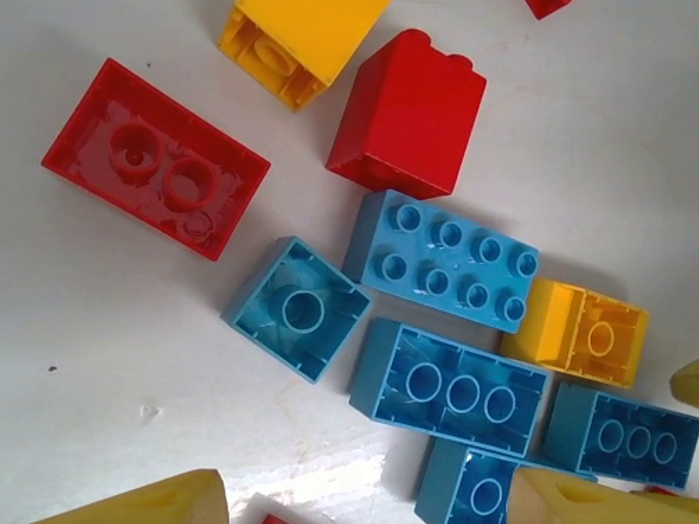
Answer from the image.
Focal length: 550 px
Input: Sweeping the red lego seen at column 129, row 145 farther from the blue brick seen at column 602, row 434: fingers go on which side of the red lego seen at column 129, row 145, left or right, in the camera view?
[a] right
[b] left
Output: [a]
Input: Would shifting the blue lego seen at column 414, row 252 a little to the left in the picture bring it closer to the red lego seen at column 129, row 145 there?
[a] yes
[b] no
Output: [a]
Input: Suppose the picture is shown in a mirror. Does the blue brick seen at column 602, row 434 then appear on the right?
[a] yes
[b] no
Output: [b]
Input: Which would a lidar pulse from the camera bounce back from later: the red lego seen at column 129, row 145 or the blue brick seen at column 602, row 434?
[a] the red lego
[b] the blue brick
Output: [b]
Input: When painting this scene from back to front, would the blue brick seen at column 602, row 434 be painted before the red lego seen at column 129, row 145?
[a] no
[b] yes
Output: [b]
